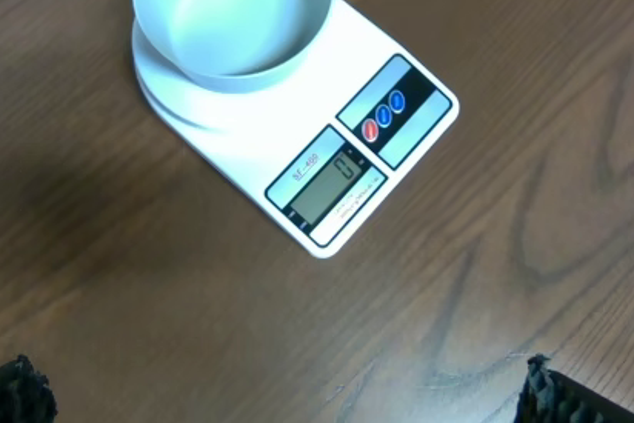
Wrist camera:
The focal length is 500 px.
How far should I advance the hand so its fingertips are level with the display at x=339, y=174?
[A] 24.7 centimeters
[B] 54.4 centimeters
[A]

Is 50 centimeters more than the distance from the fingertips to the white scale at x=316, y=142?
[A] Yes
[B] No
[A]

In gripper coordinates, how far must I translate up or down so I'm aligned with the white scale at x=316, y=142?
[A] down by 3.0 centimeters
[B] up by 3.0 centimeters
[A]

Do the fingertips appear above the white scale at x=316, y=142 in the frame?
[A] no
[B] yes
[A]

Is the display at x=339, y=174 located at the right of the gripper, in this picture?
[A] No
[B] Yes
[B]

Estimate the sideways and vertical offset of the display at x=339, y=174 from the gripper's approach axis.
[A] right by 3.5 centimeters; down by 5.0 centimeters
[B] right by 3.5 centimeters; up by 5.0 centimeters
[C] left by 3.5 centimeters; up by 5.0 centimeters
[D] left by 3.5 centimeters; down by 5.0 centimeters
[A]

